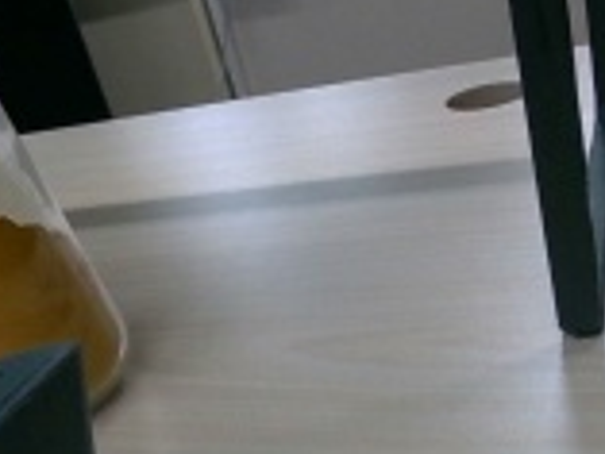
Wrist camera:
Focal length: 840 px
[INFO] point (579, 448) camera depth: 0.17 m.
[INFO] distance to point (244, 240) minus distance to point (337, 355): 0.10 m.
[INFO] estimated depth of point (129, 86): 1.96 m.
[INFO] closer one (point (337, 352), point (117, 9)): Point (337, 352).
[INFO] point (379, 128) z-depth: 0.42 m.
[INFO] spatial distance point (117, 9) to point (379, 128): 1.57 m.
